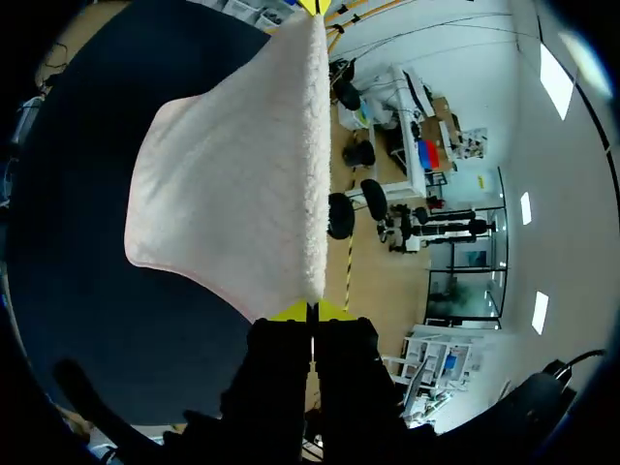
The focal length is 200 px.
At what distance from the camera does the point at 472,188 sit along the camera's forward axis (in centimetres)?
322.1

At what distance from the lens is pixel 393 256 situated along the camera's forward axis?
102.13 inches

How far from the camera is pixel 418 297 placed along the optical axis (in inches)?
131.47

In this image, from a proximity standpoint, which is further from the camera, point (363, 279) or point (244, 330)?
point (363, 279)

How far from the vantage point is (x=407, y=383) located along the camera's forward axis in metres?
1.769

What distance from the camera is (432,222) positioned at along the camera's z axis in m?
2.342

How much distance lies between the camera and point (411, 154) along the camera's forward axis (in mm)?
1406

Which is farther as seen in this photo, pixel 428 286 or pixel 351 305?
pixel 428 286

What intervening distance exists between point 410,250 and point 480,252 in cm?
217.7

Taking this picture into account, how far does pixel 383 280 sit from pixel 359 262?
23.69 inches

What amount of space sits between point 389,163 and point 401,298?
1988mm

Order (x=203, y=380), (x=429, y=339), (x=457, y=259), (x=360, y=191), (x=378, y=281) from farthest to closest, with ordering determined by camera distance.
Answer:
(x=457, y=259), (x=429, y=339), (x=378, y=281), (x=360, y=191), (x=203, y=380)

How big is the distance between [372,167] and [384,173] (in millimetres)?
439

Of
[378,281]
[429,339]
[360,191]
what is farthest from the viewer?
[429,339]

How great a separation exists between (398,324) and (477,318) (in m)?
1.896

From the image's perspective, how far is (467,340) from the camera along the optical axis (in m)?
2.288

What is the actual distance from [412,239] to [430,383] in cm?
263.6

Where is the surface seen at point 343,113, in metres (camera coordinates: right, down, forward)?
(0.277, -1.143, 1.742)

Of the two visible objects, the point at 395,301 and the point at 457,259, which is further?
the point at 457,259

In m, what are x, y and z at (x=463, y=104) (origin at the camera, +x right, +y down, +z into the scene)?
(1.922, -1.644, 1.720)

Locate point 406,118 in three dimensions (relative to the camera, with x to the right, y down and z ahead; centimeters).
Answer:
(77.5, -95.4, 141.6)

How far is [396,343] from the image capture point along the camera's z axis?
9.013ft

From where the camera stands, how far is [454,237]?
82.08 inches
